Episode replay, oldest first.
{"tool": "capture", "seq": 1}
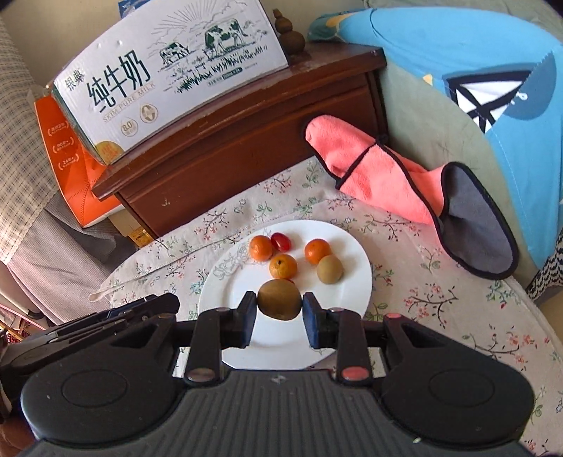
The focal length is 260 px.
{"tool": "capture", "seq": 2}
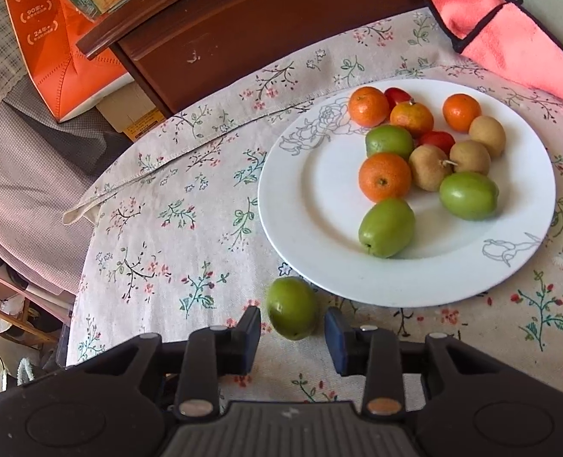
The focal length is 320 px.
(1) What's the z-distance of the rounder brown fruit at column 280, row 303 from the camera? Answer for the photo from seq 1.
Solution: 13.4 cm
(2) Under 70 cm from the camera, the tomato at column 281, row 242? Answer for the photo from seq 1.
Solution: yes
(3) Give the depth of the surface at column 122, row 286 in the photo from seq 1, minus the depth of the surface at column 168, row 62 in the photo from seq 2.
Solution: 12.8 cm
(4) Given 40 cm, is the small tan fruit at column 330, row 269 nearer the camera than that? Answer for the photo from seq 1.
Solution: yes
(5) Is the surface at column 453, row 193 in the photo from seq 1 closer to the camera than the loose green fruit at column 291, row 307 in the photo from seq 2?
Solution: no
